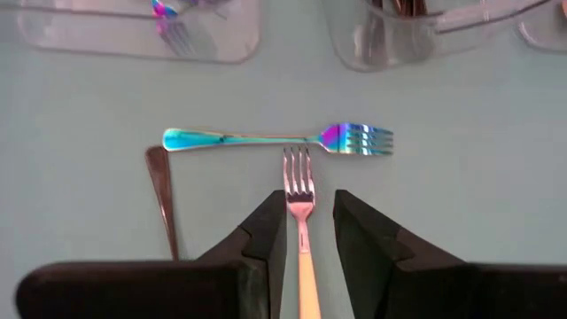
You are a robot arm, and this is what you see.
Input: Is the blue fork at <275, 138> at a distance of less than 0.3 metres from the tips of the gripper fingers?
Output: Yes.
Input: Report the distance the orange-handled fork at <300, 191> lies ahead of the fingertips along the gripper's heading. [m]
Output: 0.129 metres.
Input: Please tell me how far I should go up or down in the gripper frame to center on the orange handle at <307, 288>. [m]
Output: 0.130 metres down.
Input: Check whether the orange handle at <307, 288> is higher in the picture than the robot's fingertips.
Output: No.
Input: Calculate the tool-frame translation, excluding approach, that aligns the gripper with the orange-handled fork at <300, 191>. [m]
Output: 0.006 metres to the right, 0.059 metres down.
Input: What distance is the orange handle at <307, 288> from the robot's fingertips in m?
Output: 0.159 metres.
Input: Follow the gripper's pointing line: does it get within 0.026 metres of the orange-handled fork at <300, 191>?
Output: No.
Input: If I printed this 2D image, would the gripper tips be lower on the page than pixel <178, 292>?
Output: No.
